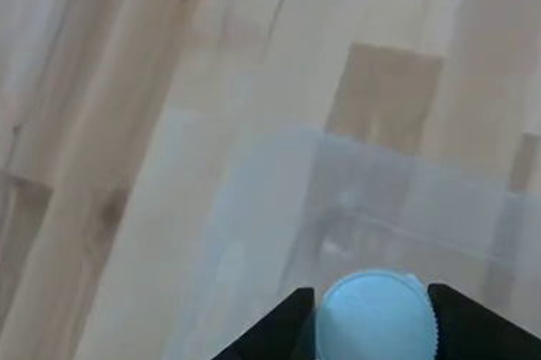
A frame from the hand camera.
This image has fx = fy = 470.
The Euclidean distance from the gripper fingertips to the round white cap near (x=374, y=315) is 0.6 in.
